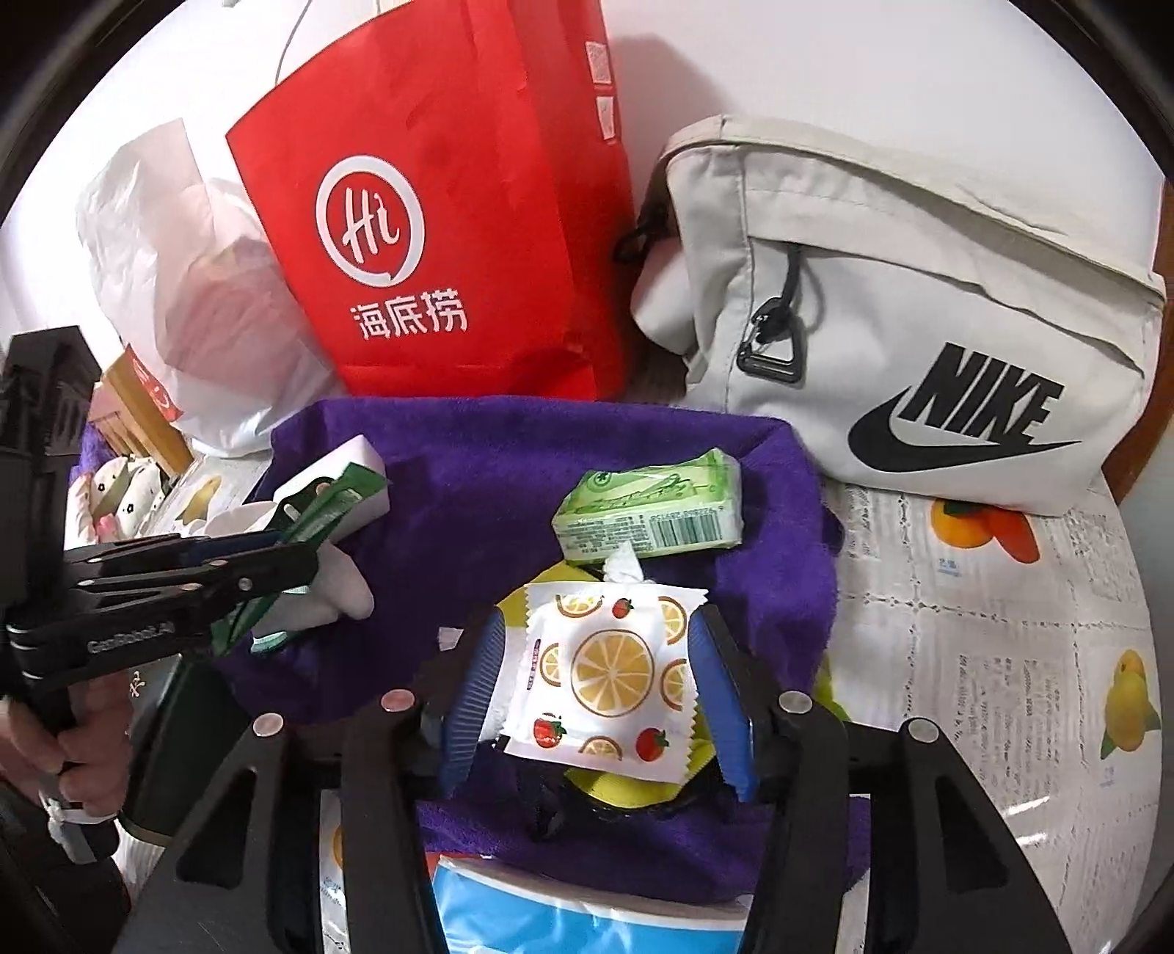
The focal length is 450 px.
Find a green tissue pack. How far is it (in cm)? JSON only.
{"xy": [650, 510], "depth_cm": 17.0}
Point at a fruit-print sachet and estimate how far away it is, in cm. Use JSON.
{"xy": [606, 672], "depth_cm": 13.6}
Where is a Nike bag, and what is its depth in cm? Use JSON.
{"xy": [918, 308], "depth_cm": 14.3}
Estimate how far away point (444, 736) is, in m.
0.066
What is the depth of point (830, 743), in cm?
6.2
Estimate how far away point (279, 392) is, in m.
0.301
